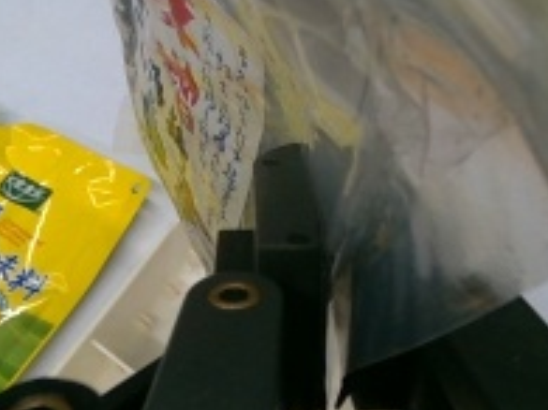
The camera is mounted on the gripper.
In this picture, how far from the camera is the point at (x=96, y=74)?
43.6 cm from the camera.

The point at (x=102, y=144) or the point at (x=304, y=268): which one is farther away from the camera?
I'd go with the point at (x=102, y=144).

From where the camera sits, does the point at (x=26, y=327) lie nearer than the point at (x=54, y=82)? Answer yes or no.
yes

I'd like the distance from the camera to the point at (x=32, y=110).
About 42.0 cm from the camera.

